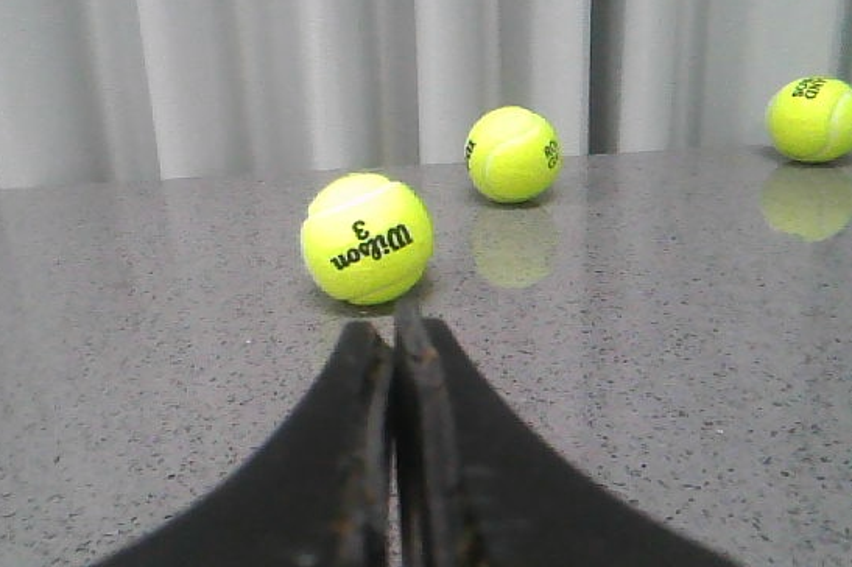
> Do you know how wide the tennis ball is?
6.6cm
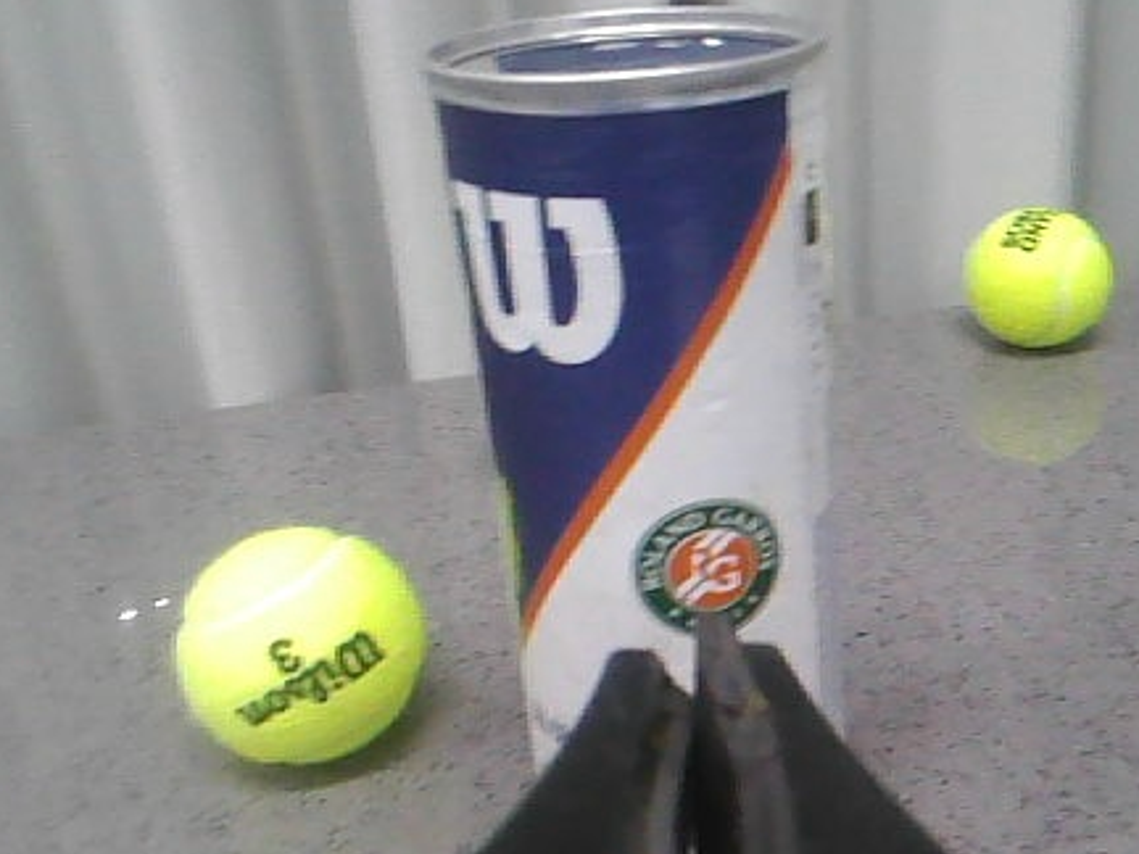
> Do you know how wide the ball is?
6.8cm
